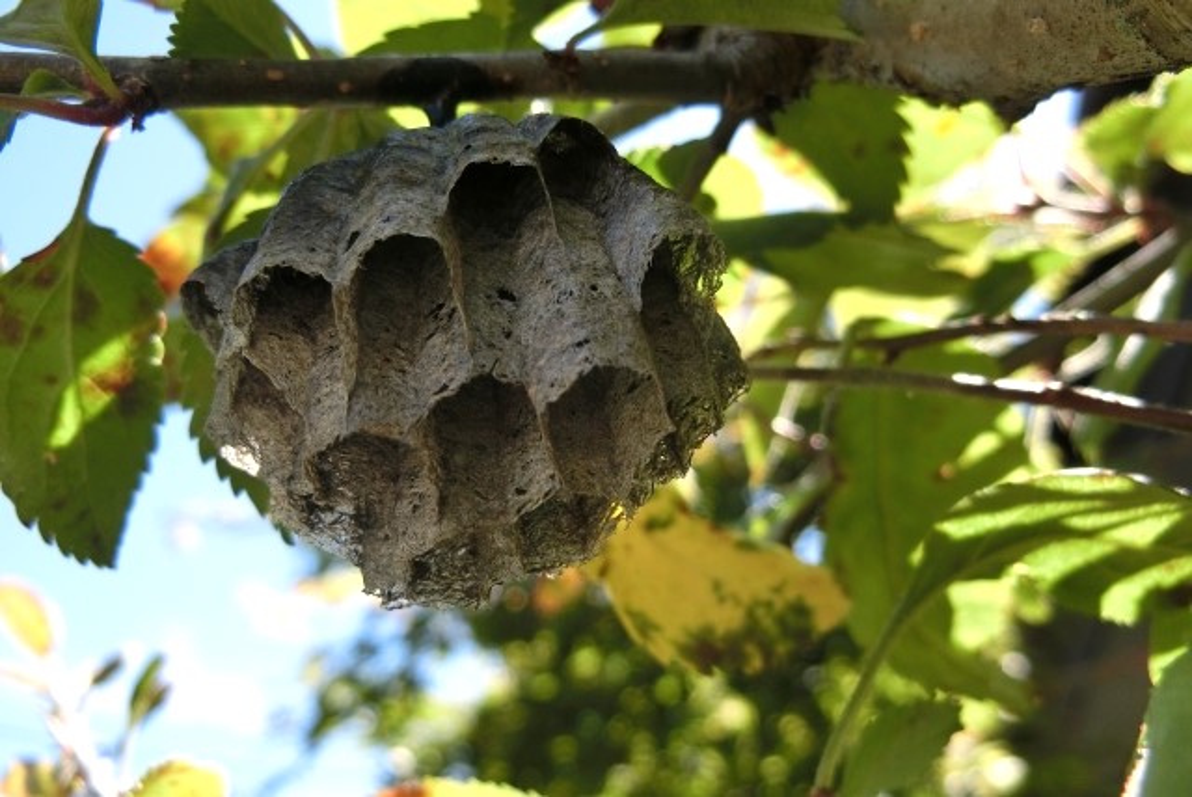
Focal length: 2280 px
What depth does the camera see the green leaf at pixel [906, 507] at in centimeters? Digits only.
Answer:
17.2
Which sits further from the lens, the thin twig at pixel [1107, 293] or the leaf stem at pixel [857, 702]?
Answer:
thin twig
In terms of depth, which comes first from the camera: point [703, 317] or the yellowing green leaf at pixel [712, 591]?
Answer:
point [703, 317]
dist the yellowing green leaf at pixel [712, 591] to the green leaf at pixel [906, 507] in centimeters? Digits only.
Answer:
1.6
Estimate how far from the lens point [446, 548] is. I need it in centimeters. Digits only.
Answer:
13.1
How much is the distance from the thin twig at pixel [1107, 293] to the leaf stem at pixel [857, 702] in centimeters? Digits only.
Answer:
6.7
